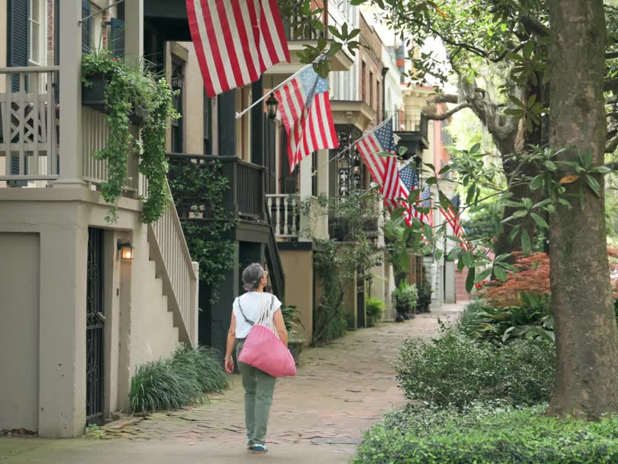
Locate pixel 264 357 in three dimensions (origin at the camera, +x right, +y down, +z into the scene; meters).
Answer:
(-0.40, 1.14, 9.46)

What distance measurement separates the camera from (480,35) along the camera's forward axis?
21.0 metres

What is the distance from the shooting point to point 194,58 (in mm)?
20013

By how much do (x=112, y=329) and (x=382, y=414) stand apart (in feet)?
11.0

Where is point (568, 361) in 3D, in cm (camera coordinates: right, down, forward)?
(210, 104, 829)

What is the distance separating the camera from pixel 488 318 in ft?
56.9

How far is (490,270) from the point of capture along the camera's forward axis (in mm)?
6929

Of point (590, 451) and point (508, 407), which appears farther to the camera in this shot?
point (508, 407)

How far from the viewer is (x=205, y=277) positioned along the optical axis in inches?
666

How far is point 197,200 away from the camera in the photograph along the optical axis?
1703 cm

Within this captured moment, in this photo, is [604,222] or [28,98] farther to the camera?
[28,98]

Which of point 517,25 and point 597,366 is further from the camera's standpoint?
point 517,25

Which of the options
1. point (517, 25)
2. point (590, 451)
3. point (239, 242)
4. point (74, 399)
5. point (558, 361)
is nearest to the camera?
point (590, 451)

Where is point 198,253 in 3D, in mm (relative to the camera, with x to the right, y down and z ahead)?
(-1800, 352, 16893)

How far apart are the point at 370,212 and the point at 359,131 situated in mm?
5317

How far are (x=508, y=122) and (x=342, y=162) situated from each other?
4999mm

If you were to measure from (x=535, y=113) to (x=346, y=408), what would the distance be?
15.5ft

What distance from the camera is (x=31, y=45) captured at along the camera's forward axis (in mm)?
14261

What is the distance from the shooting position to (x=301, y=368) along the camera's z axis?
18134 mm

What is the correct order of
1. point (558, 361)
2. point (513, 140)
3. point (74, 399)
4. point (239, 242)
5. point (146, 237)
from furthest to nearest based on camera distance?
point (513, 140) > point (239, 242) > point (146, 237) > point (74, 399) > point (558, 361)

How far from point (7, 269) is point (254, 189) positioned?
8.24m

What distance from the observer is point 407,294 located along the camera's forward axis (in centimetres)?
3599

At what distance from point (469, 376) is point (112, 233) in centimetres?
428
